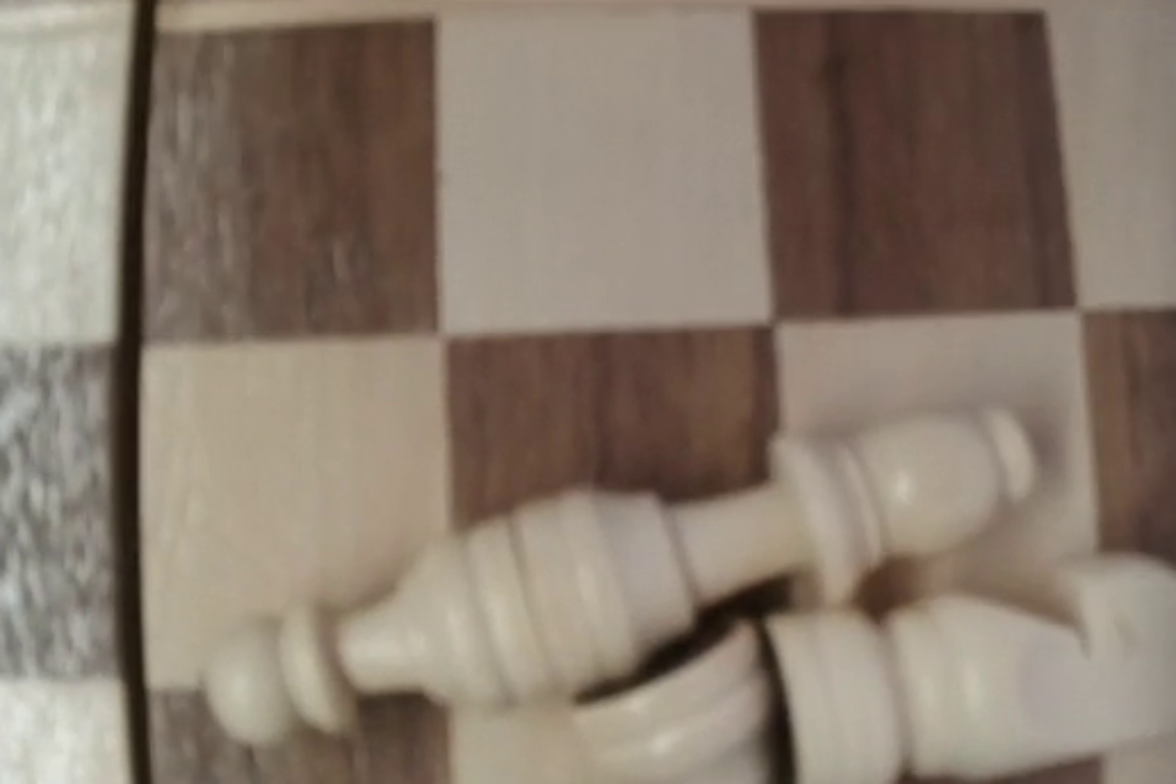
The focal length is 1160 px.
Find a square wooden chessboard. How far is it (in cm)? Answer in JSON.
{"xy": [584, 160], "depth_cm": 10.6}
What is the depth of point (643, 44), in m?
0.108
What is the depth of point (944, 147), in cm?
10.9
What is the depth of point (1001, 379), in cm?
10.7
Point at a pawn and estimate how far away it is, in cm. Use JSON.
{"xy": [539, 605], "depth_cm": 8.8}
